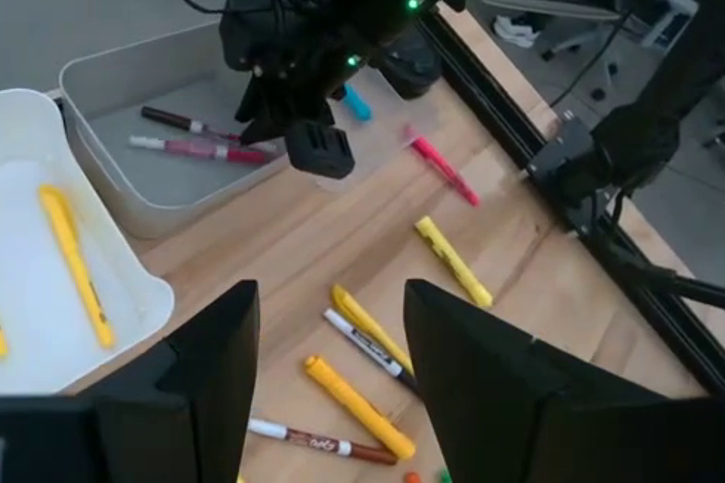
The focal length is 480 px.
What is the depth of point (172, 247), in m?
0.41
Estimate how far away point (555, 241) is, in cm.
64.6
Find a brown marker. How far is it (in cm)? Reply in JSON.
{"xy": [273, 430], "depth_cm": 37.7}
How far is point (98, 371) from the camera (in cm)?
34.5
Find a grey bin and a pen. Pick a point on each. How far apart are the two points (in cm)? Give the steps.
Grey bin: pixel (167, 74), depth ≈ 44.8 cm
Pen: pixel (53, 200), depth ≈ 37.4 cm
Gap across the image ≈ 14.0 cm
Depth gap = 44.8 − 37.4 = 7.4 cm
Straight-line distance = √(gap across the image² + depth gap²) = √(14.0² + 7.4²) = 15.8 cm
